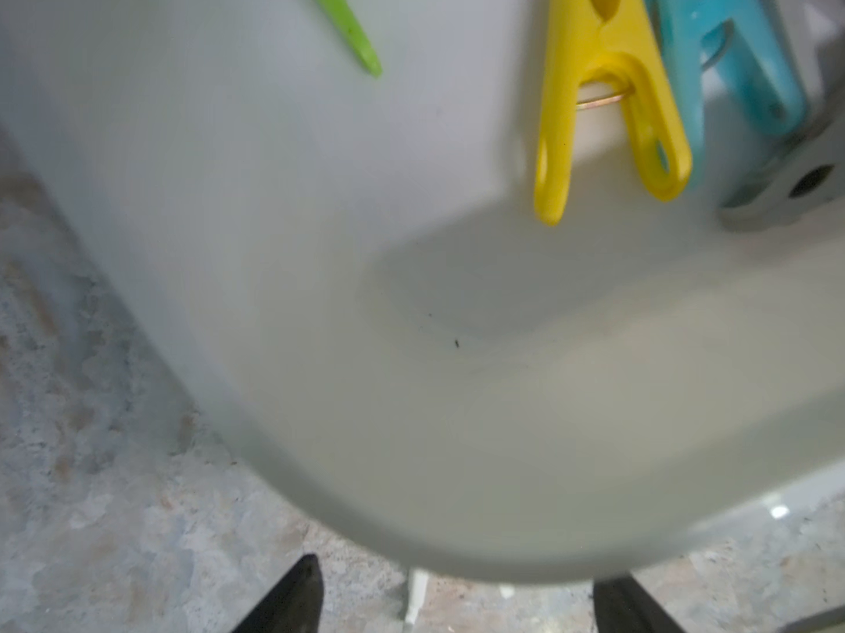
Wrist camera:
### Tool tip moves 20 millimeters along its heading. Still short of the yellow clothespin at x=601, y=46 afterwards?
yep

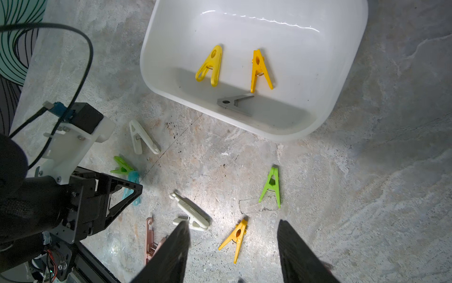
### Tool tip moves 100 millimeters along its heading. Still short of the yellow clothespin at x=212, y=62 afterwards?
yep

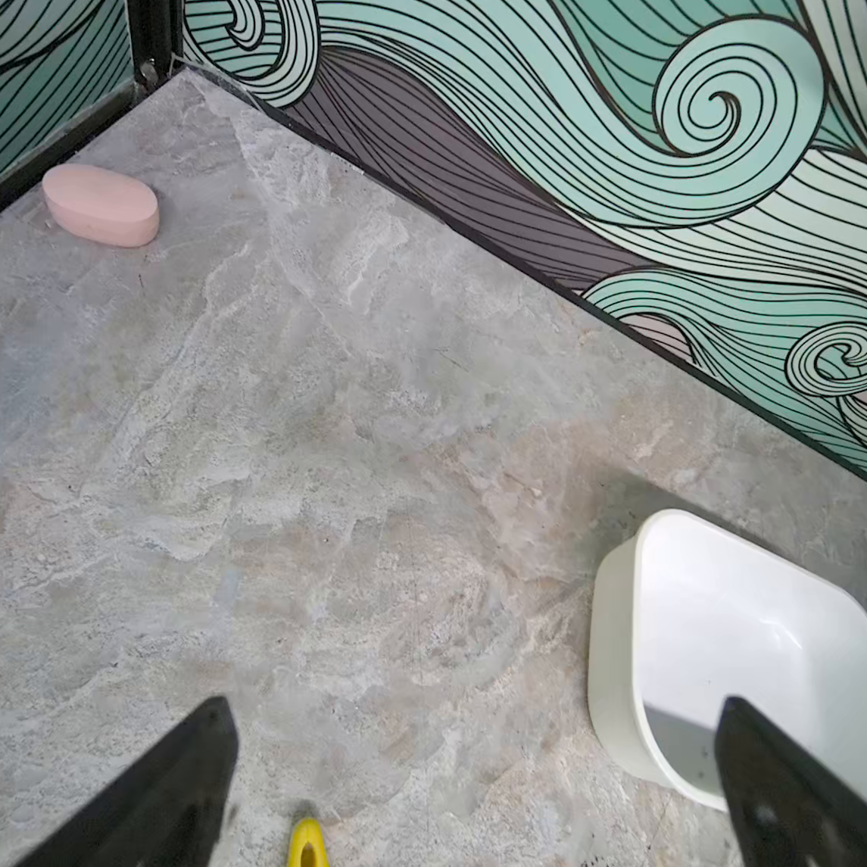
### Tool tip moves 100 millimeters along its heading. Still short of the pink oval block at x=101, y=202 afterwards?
yep

